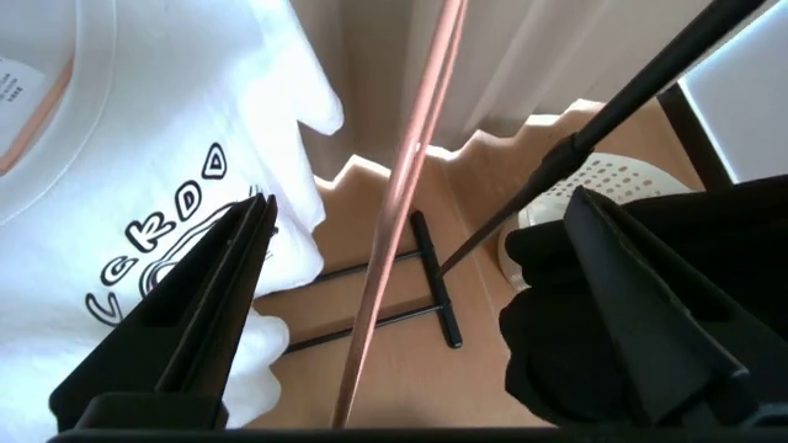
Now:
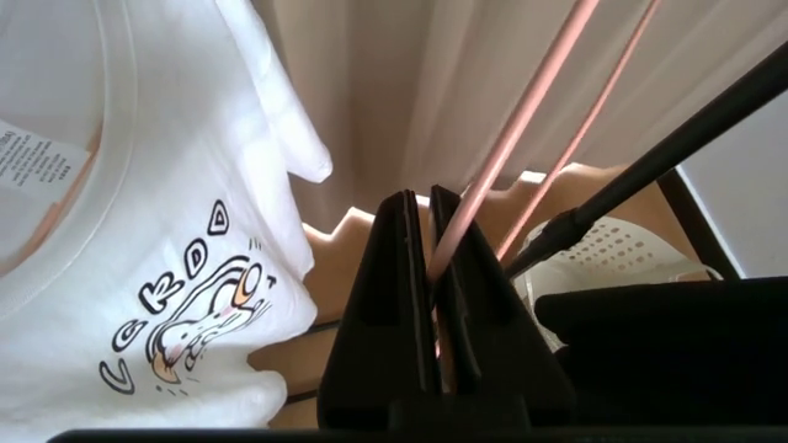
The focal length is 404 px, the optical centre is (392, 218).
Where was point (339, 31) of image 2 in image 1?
out of view
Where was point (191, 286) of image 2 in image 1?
[184, 227]
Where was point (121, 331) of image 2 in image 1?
[110, 266]
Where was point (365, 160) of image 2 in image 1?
[363, 106]
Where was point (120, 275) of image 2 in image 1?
[102, 211]
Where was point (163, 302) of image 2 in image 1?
[153, 241]
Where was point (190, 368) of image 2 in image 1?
hidden
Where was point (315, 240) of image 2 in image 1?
[318, 192]
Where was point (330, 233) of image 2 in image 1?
[332, 180]
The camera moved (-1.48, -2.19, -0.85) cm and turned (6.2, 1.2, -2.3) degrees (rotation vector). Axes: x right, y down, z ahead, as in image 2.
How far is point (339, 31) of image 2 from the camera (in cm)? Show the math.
Match in image 1: out of view, so can't triangulate
Depth by eye ≈ 61.7 cm
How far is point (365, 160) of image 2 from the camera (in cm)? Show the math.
Match in image 1: (363, 106)
Lens distortion: small
With the camera's turn undone = (363, 106) rotated by (-6.2, -1.2, 2.3) degrees = (359, 151)
Shift in y = 151 - 160 = -9 px, too small to triangulate
Depth by eye ≈ 99.3 cm
